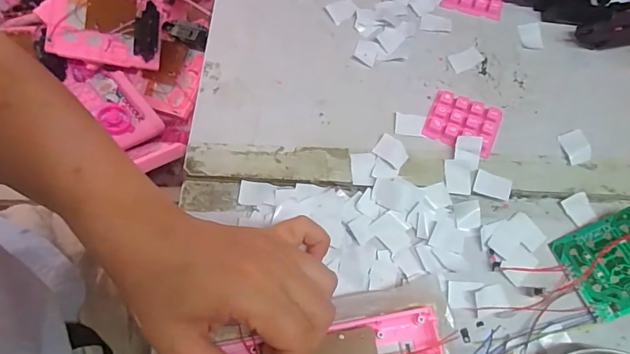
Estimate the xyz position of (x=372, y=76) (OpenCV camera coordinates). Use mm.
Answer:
(53, -92, 396)

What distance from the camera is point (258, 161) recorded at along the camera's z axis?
0.358m

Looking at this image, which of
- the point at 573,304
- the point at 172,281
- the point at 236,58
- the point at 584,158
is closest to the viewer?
the point at 172,281

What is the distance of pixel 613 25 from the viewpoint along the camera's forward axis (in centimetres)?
38.4

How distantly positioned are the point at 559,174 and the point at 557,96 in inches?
3.15

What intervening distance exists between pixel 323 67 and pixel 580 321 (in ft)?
0.966

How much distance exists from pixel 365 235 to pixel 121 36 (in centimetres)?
60.6

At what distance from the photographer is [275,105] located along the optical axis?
38.2cm

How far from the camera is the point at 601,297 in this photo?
0.315 m

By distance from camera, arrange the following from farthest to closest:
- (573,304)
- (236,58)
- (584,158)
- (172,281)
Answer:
(236,58)
(584,158)
(573,304)
(172,281)

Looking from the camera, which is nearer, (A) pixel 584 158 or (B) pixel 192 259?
(B) pixel 192 259

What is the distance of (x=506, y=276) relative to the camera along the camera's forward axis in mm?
327

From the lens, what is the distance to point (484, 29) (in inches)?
16.38

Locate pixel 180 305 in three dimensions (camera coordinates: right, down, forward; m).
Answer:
(-0.067, 0.064, 0.217)

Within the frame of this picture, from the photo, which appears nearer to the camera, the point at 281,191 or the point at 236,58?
the point at 281,191

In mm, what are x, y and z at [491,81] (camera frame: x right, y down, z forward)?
(162, -87, 391)

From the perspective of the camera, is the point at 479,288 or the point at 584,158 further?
the point at 584,158

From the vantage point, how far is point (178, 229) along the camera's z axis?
245mm

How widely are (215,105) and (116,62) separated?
441 millimetres

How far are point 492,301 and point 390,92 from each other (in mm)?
194

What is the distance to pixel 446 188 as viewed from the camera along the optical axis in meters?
0.347

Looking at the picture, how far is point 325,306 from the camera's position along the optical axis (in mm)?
247

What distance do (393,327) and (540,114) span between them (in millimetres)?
234
